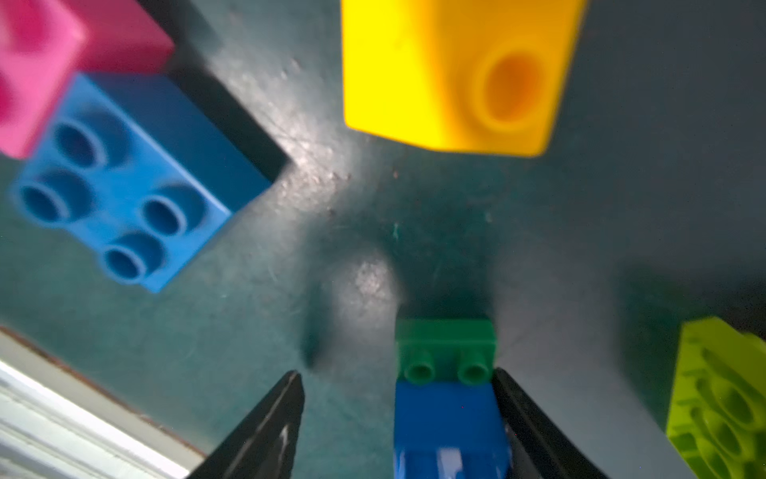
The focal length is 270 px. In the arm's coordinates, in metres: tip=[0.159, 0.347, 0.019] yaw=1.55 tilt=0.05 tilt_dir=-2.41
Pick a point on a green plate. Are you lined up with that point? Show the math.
Green plate: at (445, 339)
Where the gripper would land: (389, 367)
Offset right in the picture ≈ 0.016 m
Offset up in the picture ≈ 0.025 m
Picture right, in the arm's axes = (cos(yaw), sin(yaw)) = (cos(1.55), sin(1.55)) = (0.021, 1.000)
Picture up, in the arm's axes = (-sin(yaw), cos(yaw)) = (-1.000, 0.021)
Move = offset right · picture right + offset up · picture up = 0.016 · (0.021, 1.000) + 0.025 · (-1.000, 0.021) = (-0.025, 0.017) m
Goal = tip + move = (0.159, 0.347) + (-0.025, 0.017) = (0.134, 0.364) m
Length of the move = √((-0.025)² + 0.017²) = 0.030 m
Lined up (within 0.02 m)? 0.030 ≥ 0.02, so no
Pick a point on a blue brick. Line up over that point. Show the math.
Blue brick: at (450, 418)
Where the gripper would land: (389, 367)
Offset right in the picture ≈ 0.018 m
Offset up in the picture ≈ 0.010 m (measured parallel to the ground, though from here the point appears below the landing spot)
Picture right, in the arm's axes = (cos(yaw), sin(yaw)) = (cos(1.55), sin(1.55)) = (0.021, 1.000)
Picture up, in the arm's axes = (-sin(yaw), cos(yaw)) = (-1.000, 0.021)
Move = offset right · picture right + offset up · picture up = 0.018 · (0.021, 1.000) + 0.010 · (-1.000, 0.021) = (-0.010, 0.018) m
Goal = tip + move = (0.159, 0.347) + (-0.010, 0.018) = (0.149, 0.365) m
Length of the move = √((-0.010)² + 0.018²) = 0.021 m
Lined up to begin with (within 0.02 m)? 0.021 ≥ 0.02, so no
